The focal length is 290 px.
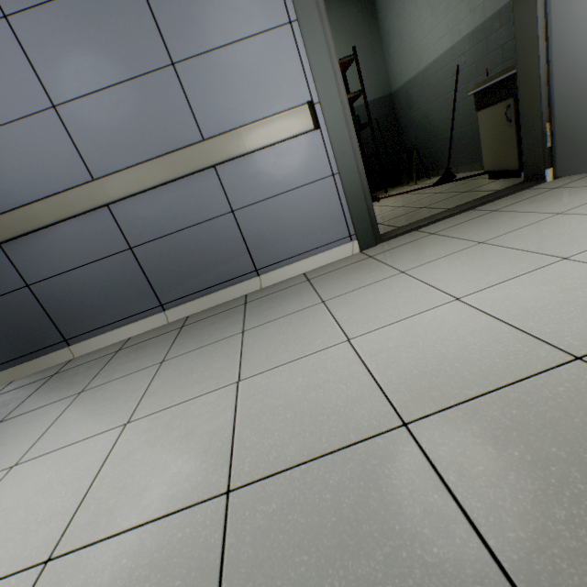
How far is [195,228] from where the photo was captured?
223 cm

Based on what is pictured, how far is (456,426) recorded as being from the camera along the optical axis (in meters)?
0.73

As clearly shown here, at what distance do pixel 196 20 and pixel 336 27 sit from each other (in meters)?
4.54

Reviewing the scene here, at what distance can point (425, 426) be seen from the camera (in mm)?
756

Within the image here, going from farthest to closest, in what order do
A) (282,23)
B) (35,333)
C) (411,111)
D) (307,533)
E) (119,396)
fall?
(411,111)
(35,333)
(282,23)
(119,396)
(307,533)

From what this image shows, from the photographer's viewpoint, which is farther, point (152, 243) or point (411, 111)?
point (411, 111)

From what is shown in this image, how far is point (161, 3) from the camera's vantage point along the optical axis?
1.81 meters

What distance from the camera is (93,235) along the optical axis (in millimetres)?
2154

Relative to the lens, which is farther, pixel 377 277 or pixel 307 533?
pixel 377 277

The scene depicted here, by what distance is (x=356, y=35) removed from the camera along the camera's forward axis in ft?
16.9

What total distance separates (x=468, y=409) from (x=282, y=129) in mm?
2009

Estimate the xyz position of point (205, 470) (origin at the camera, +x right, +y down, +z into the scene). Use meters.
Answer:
(-0.26, 0.52, 0.87)

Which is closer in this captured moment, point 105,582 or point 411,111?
point 105,582

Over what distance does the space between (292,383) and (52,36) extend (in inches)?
98.6

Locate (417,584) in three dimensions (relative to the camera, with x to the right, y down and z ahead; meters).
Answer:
(0.21, 0.49, 0.49)

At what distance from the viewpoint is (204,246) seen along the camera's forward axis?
228 centimetres

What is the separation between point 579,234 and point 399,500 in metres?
1.59

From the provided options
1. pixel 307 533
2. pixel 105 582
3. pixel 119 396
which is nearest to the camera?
pixel 307 533

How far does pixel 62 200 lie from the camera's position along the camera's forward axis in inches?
79.1

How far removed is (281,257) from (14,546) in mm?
1973

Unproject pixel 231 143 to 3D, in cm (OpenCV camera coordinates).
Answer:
(-43, -104, 204)

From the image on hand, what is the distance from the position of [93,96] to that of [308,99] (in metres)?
1.42

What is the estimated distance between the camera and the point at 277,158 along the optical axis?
7.07ft
